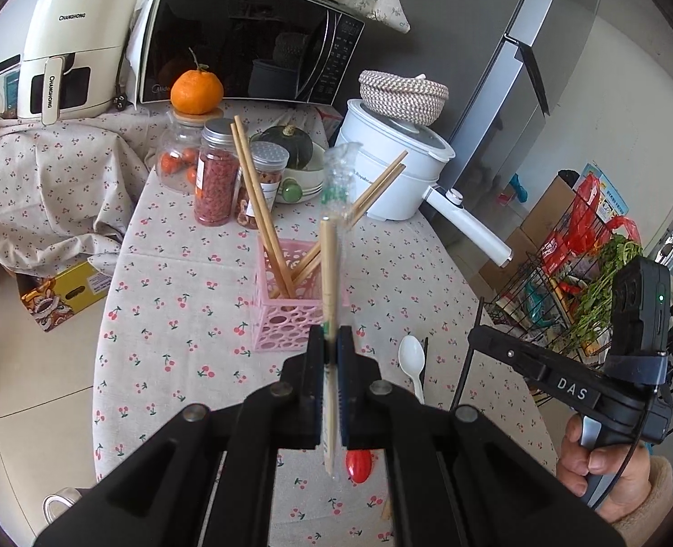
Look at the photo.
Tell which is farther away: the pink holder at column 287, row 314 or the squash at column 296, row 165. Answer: The squash
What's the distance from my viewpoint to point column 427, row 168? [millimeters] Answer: 448 mm
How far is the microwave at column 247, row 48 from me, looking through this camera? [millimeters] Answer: 366 mm
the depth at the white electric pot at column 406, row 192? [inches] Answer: 19.1 in
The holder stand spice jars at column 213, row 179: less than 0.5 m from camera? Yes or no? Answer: Yes
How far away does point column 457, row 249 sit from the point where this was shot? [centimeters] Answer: 123.3 cm
